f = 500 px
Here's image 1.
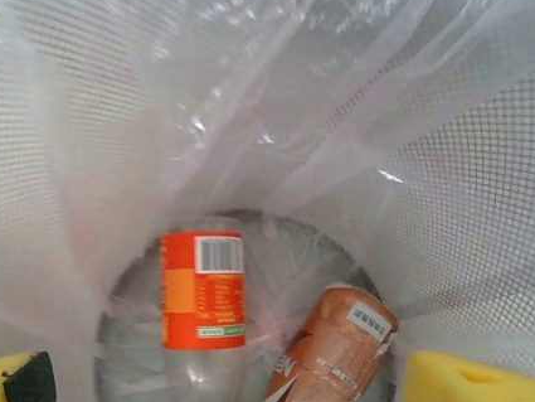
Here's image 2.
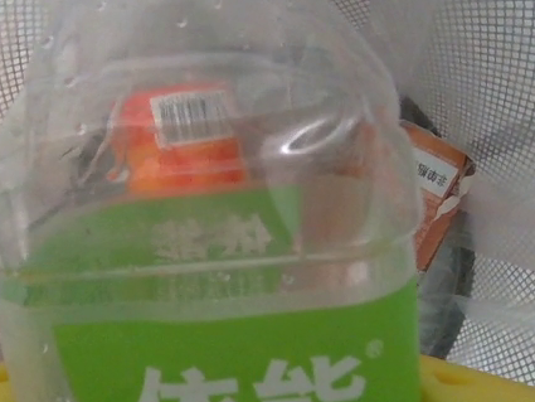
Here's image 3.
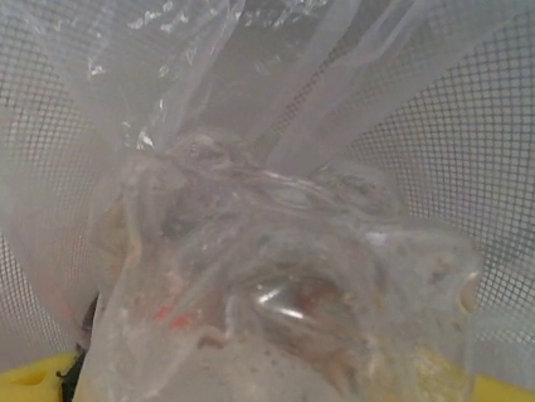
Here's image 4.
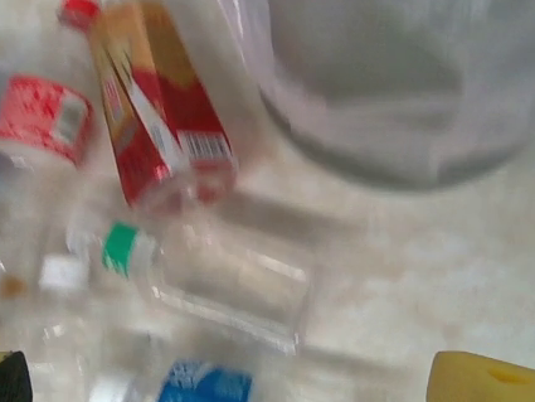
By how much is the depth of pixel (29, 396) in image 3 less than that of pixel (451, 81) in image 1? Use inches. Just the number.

4.4

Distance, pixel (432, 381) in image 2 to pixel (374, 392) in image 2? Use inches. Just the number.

0.9

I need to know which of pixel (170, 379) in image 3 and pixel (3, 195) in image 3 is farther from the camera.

pixel (3, 195) in image 3

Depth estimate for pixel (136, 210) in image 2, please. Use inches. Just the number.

2.4

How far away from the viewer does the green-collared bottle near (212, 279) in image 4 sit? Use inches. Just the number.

13.3

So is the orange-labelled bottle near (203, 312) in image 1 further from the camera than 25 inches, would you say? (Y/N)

N.

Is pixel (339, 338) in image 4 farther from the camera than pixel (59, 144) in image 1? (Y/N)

Y.

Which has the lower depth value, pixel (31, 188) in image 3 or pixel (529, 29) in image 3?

pixel (529, 29) in image 3

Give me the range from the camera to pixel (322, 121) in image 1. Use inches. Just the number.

9.2

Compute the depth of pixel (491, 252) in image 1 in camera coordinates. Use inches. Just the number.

9.0

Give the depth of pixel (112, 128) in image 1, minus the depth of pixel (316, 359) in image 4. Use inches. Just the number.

-4.8

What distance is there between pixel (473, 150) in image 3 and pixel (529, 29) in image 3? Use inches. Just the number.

2.2

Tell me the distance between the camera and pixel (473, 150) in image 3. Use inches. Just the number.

7.5

